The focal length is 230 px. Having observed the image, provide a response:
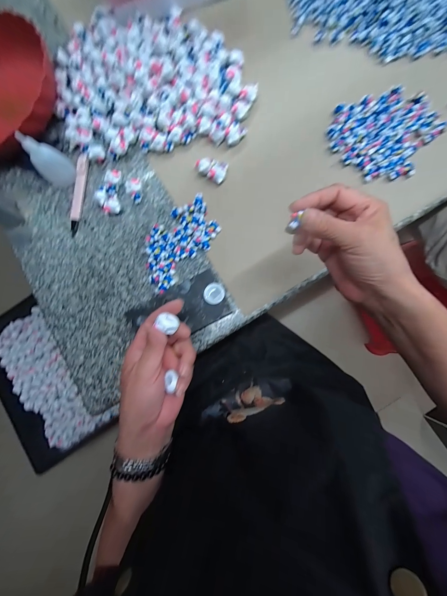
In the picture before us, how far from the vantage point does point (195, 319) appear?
1.105ft

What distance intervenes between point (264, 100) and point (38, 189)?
43.3 centimetres

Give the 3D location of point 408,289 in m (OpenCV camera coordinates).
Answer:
(0.165, -0.008, 0.205)

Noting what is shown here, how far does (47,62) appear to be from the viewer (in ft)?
1.182

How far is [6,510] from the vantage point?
1.026m

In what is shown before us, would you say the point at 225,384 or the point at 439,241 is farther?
the point at 439,241

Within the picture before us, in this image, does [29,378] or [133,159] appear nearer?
[133,159]

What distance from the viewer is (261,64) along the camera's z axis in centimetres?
41.3

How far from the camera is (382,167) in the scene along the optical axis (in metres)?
0.353

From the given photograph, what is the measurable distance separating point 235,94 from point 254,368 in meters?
0.467

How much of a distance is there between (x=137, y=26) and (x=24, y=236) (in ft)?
1.373

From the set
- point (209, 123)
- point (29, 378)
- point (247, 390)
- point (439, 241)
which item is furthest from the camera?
point (29, 378)

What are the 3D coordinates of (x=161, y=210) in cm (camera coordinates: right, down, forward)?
(-10.5, -14.6, 38.5)

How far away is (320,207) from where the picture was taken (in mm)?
220

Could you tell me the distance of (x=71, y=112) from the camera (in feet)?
1.342

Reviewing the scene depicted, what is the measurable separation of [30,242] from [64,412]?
0.547 m

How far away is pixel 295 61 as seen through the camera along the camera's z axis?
0.409 m

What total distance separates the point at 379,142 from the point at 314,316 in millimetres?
775

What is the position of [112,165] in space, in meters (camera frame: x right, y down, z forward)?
(-0.193, -0.231, 0.400)

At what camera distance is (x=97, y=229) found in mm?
388

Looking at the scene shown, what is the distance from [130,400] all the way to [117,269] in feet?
0.733

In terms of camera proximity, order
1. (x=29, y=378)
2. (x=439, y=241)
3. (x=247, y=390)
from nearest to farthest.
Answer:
(x=247, y=390), (x=439, y=241), (x=29, y=378)

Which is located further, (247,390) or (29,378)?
(29,378)
